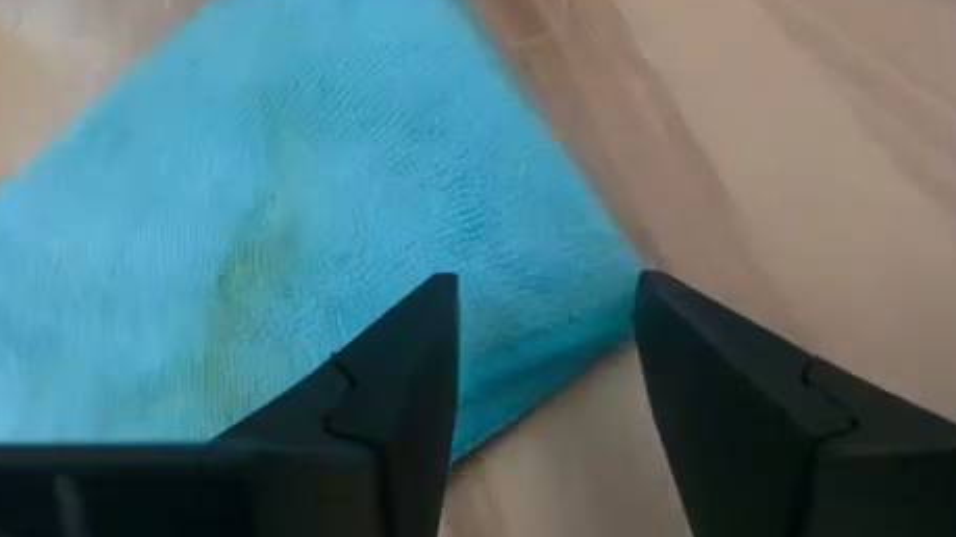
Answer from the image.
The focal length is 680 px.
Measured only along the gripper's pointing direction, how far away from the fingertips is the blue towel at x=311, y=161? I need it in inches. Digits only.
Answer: 2.3
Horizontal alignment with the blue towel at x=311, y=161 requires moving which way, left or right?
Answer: left
